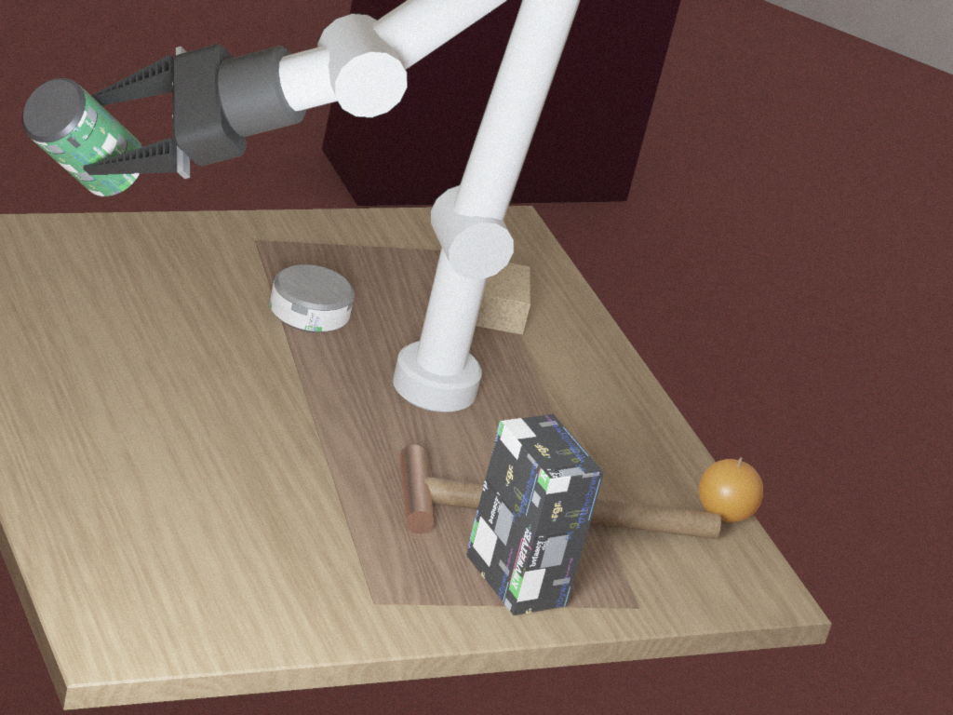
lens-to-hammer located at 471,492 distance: 286cm.
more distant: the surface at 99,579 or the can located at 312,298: The can located at 312,298.
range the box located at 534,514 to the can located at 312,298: 49cm.
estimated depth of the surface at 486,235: 290cm.
